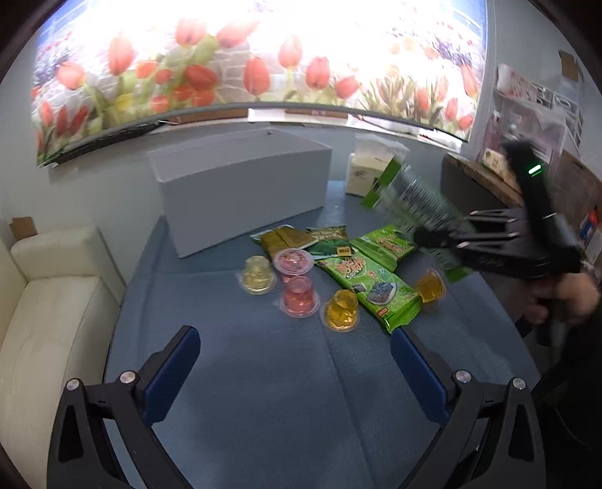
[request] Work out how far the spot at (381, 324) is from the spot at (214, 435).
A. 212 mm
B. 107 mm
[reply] A
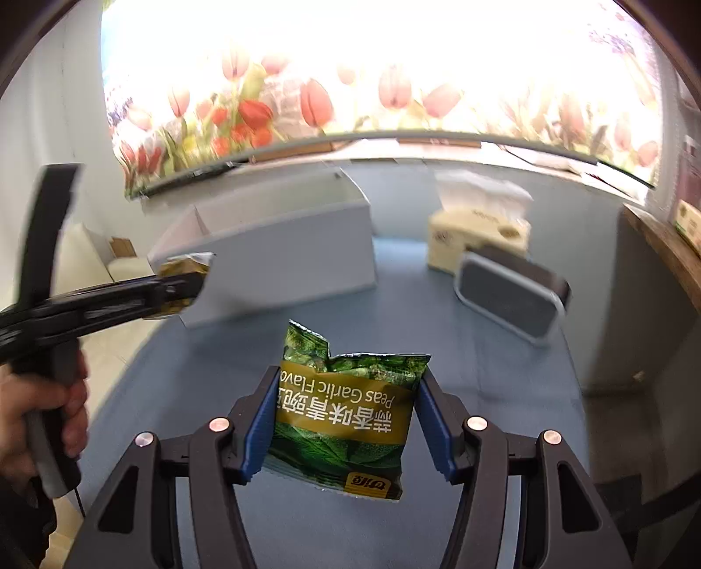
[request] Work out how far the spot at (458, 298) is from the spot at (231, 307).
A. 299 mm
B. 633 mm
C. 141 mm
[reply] A
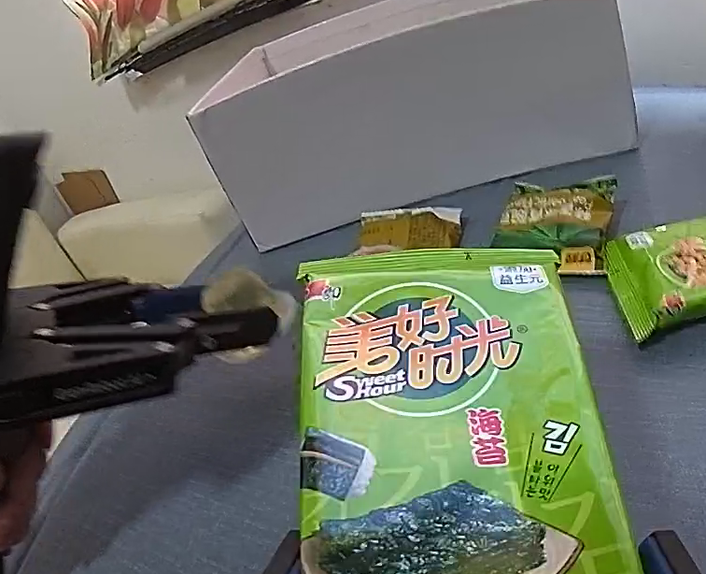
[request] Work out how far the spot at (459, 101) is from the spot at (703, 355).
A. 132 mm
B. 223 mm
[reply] B
